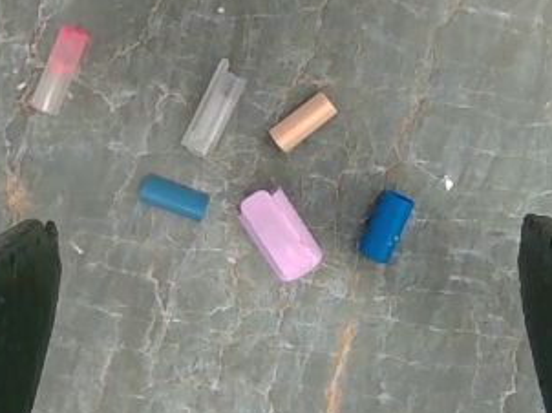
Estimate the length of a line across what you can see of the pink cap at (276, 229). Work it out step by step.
Real span ~ 4.2 cm
Edges: (254, 194), (304, 273)
Span in pixels = sqrt((304 - 254)**2 + (273 - 194)**2) = 93 px
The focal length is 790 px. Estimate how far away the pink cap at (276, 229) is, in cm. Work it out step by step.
Depth = focal length * real span / span in pixels = 790 * 4.2 / 93 = 35.7 cm
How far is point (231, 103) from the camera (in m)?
0.352
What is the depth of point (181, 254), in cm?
36.9
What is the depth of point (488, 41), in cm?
35.9
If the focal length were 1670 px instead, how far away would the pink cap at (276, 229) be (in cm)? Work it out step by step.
Depth = focal length * real span / span in pixels = 1670 * 4.2 / 93 = 75.4 cm
